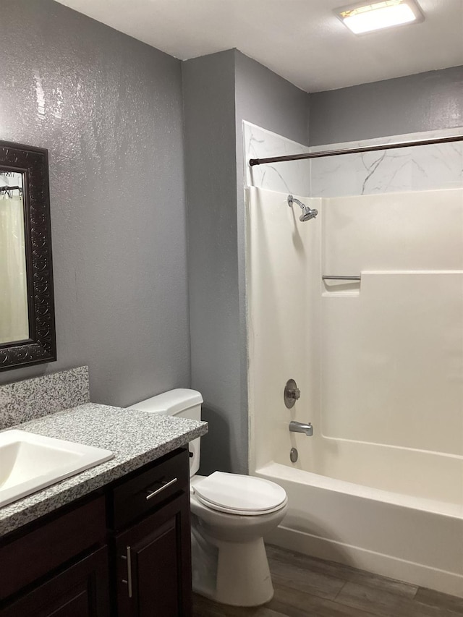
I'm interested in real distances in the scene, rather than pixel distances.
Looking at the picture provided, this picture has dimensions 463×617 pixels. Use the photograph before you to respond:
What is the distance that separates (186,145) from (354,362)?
1.52 meters

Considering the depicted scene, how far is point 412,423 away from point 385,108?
1.75 metres

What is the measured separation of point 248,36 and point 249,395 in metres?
1.64

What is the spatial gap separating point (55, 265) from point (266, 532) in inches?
52.2

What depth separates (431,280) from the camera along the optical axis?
3021 millimetres

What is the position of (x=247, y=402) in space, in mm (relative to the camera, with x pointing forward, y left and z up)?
(2793, -80, -463)

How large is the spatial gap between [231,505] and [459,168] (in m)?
2.08

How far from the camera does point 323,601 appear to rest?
7.54 ft

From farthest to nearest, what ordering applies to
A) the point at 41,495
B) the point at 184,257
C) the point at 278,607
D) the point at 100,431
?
the point at 184,257 → the point at 278,607 → the point at 100,431 → the point at 41,495

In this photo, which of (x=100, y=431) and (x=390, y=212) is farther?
(x=390, y=212)

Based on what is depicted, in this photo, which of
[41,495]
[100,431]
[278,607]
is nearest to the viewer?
[41,495]

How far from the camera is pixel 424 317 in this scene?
3.05 metres

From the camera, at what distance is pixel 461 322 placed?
2.97 meters

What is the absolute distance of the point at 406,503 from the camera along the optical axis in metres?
2.42

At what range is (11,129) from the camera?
196 centimetres

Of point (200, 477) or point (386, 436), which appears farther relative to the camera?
point (386, 436)

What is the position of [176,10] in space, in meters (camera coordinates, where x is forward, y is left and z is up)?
(2.19, 0.21, 1.15)

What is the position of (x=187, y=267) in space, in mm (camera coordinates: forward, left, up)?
(2850, 220, 204)

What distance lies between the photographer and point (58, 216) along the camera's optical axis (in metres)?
2.15

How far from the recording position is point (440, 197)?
9.81ft

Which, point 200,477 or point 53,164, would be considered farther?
point 200,477

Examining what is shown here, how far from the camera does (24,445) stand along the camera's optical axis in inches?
69.6

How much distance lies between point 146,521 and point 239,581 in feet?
2.53
